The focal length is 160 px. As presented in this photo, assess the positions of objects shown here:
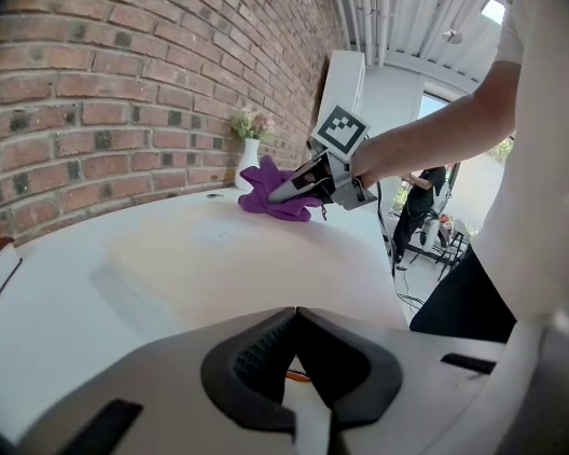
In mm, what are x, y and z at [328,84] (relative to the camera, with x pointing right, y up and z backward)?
(347, 1213, -1097)

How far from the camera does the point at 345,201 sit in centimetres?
26.0

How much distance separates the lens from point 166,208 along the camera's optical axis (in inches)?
15.03

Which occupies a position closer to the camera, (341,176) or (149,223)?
(341,176)

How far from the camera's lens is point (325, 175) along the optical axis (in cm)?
24.4

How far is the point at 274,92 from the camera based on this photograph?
72.4 cm

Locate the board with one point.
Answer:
[243, 259]

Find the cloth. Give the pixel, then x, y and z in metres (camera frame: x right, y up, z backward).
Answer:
(262, 179), at (-0.038, 0.082, -0.273)

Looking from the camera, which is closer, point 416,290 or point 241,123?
point 241,123

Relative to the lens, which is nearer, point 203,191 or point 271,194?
point 271,194

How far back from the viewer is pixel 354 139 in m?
0.201

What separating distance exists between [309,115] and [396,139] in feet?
4.351

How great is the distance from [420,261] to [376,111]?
2461 mm

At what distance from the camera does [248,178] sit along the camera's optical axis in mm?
282

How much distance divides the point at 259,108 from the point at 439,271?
3.063m

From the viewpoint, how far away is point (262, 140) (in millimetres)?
650

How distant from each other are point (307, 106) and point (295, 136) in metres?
0.299

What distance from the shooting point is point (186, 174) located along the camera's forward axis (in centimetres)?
49.6

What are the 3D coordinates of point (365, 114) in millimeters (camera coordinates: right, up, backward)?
(1226, 1757, -2061)
